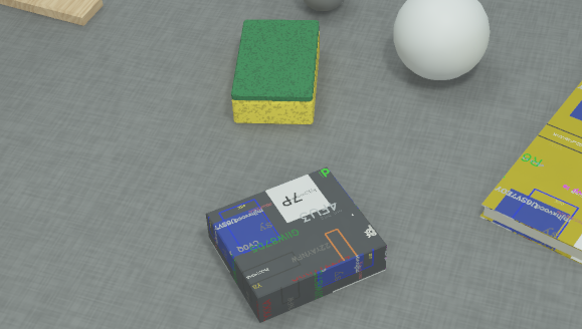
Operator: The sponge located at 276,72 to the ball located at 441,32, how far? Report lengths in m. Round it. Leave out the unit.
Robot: 0.12
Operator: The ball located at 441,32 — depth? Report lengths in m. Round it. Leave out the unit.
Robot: 0.72
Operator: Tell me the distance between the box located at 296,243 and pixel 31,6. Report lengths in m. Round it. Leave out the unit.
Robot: 0.36
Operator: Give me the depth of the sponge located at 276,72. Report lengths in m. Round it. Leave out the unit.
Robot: 0.74
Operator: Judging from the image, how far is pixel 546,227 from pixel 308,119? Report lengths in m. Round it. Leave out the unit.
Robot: 0.18
